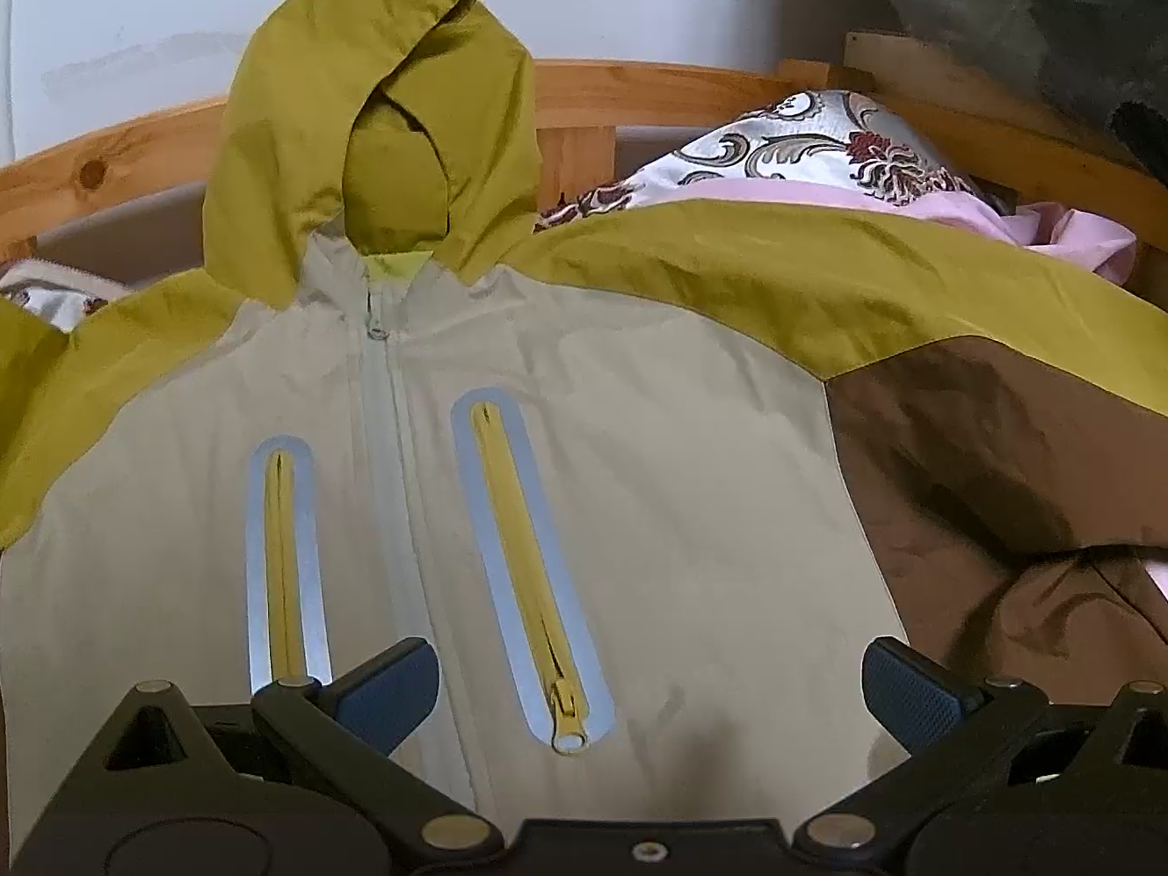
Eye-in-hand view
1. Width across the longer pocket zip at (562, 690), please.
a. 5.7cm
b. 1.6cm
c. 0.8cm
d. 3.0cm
d
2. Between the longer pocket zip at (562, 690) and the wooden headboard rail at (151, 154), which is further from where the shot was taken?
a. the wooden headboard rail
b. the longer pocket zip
a
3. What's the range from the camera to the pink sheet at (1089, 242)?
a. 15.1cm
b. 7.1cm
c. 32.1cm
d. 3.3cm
c
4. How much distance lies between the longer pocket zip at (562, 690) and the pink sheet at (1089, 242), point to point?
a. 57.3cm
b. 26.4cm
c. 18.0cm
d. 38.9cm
d
